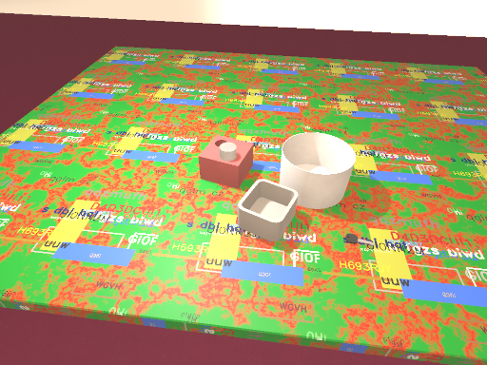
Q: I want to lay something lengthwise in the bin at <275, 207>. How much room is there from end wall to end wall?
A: 8.9 cm
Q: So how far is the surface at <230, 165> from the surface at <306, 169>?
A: 19.5 cm
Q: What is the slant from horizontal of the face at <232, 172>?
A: 90°
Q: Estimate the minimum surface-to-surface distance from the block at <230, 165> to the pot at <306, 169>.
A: 7.5 cm
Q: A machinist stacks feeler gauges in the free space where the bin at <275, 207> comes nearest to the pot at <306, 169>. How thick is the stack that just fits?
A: 1.5 cm
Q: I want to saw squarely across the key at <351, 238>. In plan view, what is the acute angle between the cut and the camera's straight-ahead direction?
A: 20°
